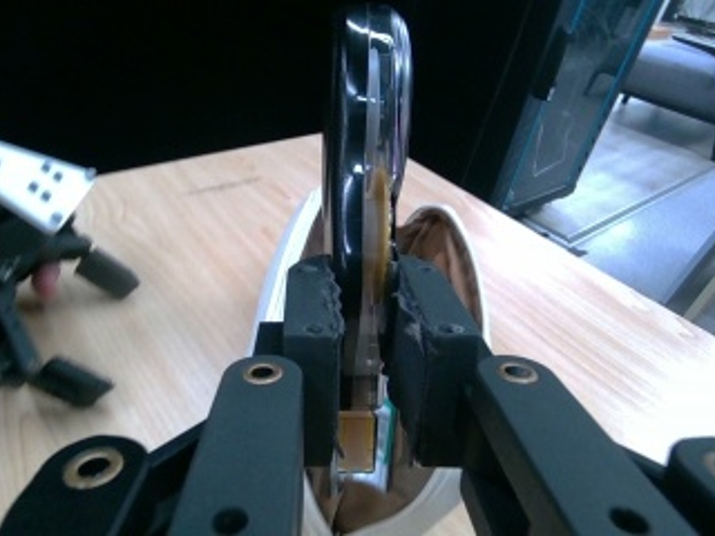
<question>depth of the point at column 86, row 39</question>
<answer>28.9 inches.</answer>
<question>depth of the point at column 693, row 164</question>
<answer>102.2 inches.</answer>
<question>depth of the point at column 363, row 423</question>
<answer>3.7 inches.</answer>
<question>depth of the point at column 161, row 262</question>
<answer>15.4 inches.</answer>
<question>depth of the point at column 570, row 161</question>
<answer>73.1 inches.</answer>
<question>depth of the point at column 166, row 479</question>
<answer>2.3 inches.</answer>
